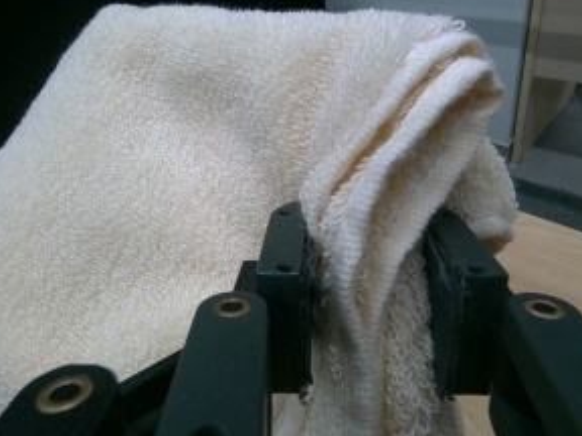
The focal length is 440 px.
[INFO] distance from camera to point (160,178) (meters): 0.107
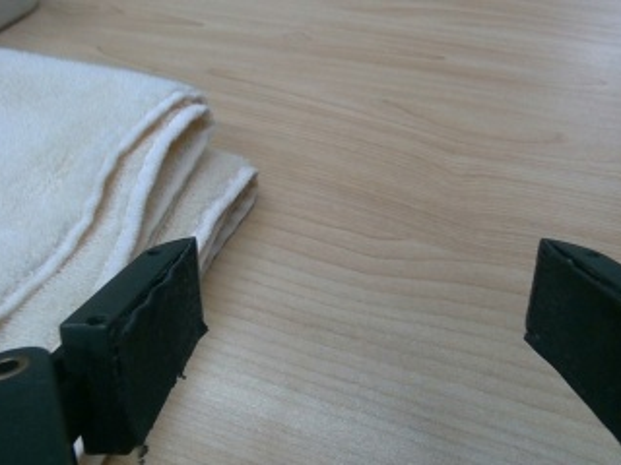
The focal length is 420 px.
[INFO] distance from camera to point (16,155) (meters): 0.161
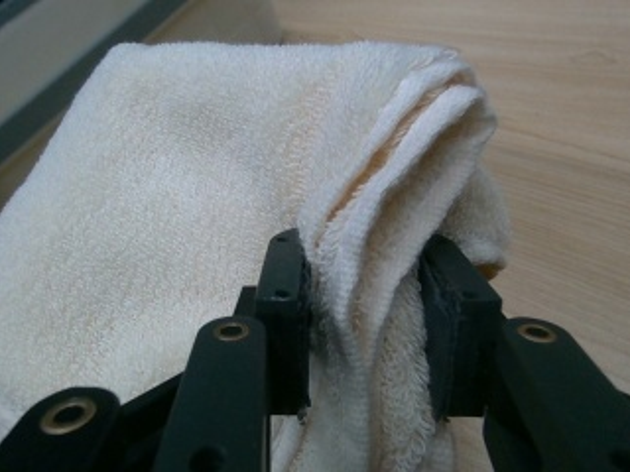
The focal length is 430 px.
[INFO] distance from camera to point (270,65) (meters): 0.096
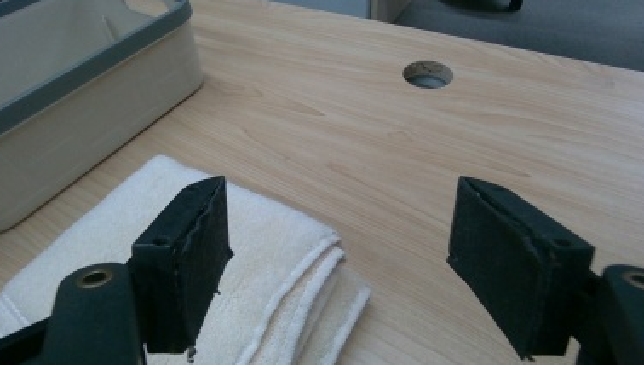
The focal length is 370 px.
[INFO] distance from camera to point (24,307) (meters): 0.188
